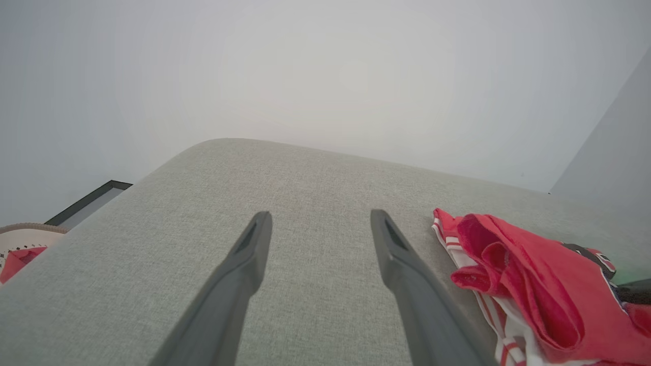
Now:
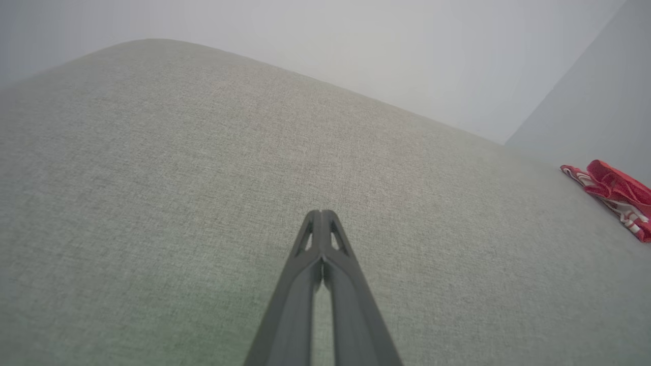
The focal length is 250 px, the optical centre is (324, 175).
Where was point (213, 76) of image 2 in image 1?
[270, 176]
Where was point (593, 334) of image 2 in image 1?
out of view
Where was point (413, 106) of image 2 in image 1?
[451, 162]
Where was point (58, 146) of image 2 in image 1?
[160, 271]
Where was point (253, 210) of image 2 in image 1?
[327, 323]
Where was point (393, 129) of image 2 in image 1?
[440, 208]
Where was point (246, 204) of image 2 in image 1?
[320, 317]
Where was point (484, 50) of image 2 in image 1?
[515, 103]
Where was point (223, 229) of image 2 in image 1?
[304, 347]
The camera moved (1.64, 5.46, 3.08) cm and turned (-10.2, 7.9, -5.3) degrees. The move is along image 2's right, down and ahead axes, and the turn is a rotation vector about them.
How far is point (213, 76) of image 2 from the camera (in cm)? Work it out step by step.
In image 1: (270, 176)
Lens distortion: small
Without the rotation = (270, 176) rotated by (10.2, -7.9, 5.3) degrees = (234, 123)
Shift in y = 123 - 76 = 47 px
Pixels from centre = 123 - 175 = -52 px
Depth = (focal length * move down - pixels from centre * move ahead) / shift = (250 * 5.46 - (-52) * 3.08) / 47 = (1365 - (-160.16)) / 47 = 1525.16 / 47 = 32.5 cm
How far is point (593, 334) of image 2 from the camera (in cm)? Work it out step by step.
In image 1: out of view, so can't triangulate
Depth ≈ 19.1 cm
